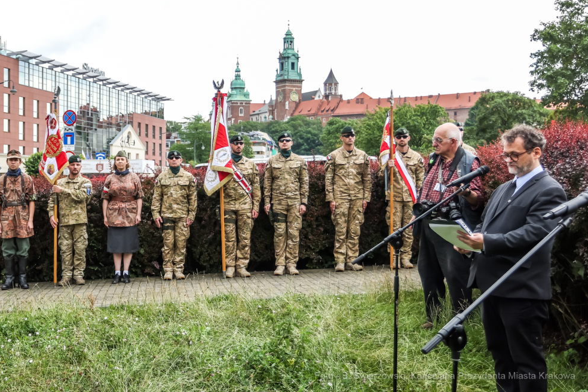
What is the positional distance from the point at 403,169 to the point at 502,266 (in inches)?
210

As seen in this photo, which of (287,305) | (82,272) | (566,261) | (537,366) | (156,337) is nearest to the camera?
(537,366)

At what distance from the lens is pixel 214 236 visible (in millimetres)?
9720

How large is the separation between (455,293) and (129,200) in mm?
5762

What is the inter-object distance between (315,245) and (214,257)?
74.8 inches

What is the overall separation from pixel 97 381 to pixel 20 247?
5055 millimetres

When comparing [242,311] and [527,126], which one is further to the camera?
[242,311]

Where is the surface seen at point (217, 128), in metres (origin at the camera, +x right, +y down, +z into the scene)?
(-1.34, -1.18, 9.51)

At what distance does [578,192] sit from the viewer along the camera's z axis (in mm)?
4297

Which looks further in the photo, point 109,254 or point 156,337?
point 109,254

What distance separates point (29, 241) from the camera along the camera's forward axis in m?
9.09

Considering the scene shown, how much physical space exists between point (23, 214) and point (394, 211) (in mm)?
6300

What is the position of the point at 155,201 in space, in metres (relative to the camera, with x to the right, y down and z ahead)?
(-2.34, 0.10, 9.17)

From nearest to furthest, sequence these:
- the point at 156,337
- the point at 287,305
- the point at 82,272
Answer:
the point at 156,337 < the point at 287,305 < the point at 82,272

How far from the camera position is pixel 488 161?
6.27 meters

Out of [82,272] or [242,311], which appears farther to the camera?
[82,272]

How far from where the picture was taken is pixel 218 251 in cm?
978

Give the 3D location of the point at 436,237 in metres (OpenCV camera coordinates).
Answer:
(1.45, 0.42, 5.51)

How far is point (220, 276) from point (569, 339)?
6128mm

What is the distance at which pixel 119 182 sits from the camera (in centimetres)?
900

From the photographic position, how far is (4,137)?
67.4 m

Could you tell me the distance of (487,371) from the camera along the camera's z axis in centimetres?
465

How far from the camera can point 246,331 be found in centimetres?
567
